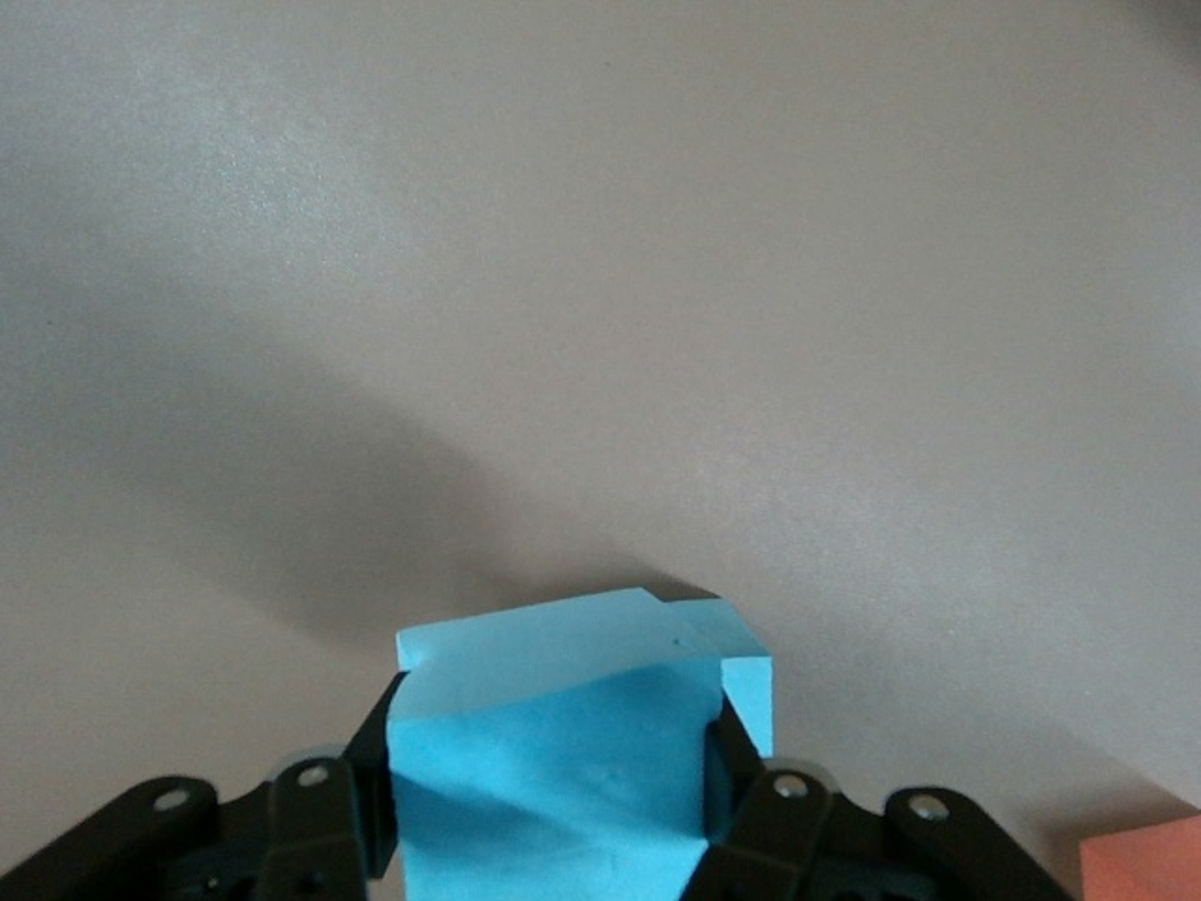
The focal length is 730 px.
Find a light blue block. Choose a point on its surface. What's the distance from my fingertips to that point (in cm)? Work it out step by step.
Where the fingertips would meet: at (560, 733), depth ~ 16.4 cm
Light blue block: at (548, 723), depth ~ 12.3 cm
Ahead = object depth - fingertip depth = 12.3 - 16.4 = -4.1 cm
Right of the fingertips ~ 0.1 cm
Down from the fingertips ~ -1.7 cm
Total distance = sqrt(ahead**2 + right**2 + down**2) = sqrt((-4.1)**2 + 0.1**2 + (-1.7)**2) = 4.4 cm
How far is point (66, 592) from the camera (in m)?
0.26
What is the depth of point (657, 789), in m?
0.13
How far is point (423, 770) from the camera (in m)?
0.12
